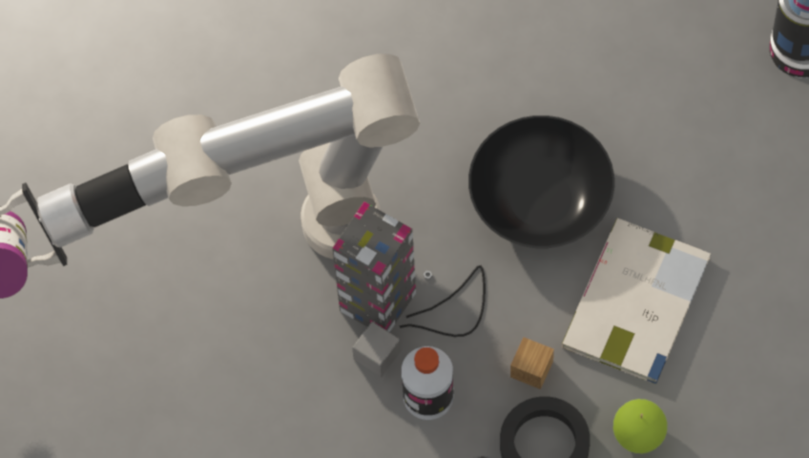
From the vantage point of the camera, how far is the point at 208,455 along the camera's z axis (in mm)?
3773

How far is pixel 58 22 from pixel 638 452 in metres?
0.96

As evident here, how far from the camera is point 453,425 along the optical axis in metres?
3.78

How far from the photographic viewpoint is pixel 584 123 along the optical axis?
3.94m

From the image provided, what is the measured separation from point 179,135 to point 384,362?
1.308ft

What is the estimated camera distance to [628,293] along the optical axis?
3830 millimetres

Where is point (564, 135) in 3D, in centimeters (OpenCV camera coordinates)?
(20.4, -11.9, 389.8)

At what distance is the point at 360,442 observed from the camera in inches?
148.63

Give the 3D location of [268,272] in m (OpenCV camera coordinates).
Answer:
(-0.172, 0.055, 3.870)

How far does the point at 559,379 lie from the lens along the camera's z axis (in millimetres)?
3802

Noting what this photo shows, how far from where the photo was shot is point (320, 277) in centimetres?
386.6

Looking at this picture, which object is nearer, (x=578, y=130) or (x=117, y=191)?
(x=117, y=191)

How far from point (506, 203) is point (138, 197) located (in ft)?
1.69

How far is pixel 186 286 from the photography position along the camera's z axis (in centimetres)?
386.5

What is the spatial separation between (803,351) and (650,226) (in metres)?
0.25
